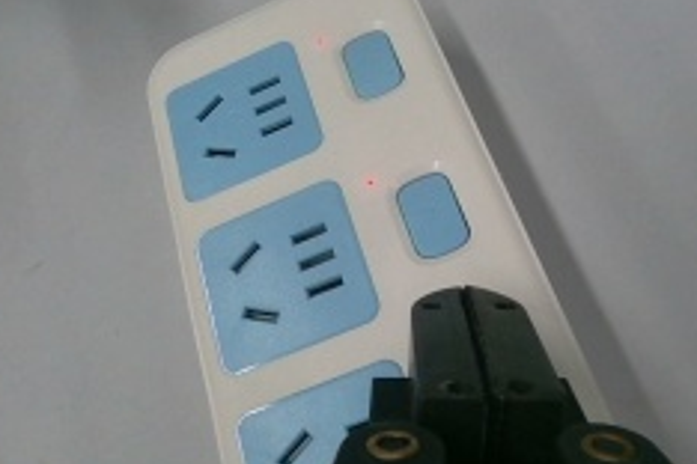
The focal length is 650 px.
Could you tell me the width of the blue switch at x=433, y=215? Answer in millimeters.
11 millimeters.
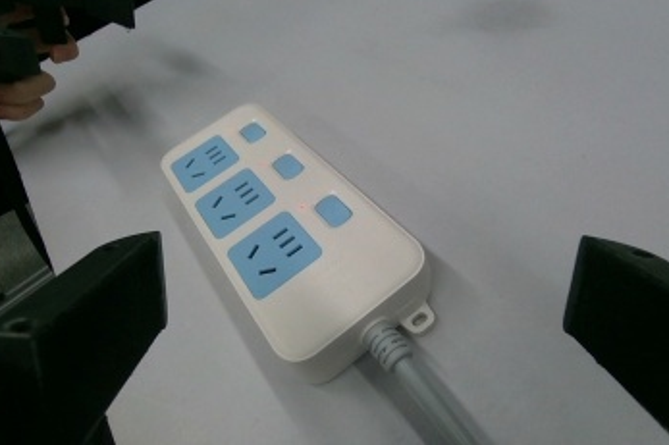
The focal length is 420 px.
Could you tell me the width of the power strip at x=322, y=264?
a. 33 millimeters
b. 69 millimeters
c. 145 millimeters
b
